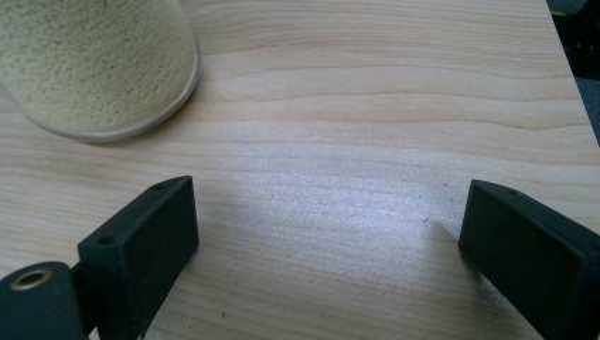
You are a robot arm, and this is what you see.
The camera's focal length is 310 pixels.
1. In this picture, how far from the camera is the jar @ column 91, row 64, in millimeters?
The estimated depth of the jar @ column 91, row 64 from the camera is 78 mm.
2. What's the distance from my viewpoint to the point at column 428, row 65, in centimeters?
The camera is separated from the point at column 428, row 65 by 11.3 cm.
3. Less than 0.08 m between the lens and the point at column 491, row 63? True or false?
false
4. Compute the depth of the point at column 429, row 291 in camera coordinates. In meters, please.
The point at column 429, row 291 lies at roughly 0.077 m from the camera.
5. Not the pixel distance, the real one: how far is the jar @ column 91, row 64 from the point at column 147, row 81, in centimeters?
A string stretched from the jar @ column 91, row 64 to the point at column 147, row 81 would measure 1.4 cm.
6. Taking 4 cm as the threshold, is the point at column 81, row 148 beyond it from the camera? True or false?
true
